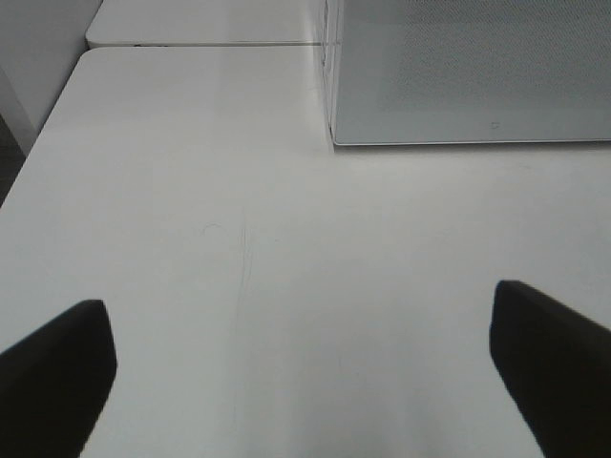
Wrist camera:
depth of point column 448, row 112 (inches)	19.5
depth to point column 326, row 151 (inches)	21.7
camera-to-point column 531, row 255 distance (inches)	17.7
distance camera to point column 436, row 345 (inches)	15.2
point column 240, row 106 depth value (inches)	24.0
3D distance between point column 326, row 151 and point column 523, row 249 (inches)	9.2
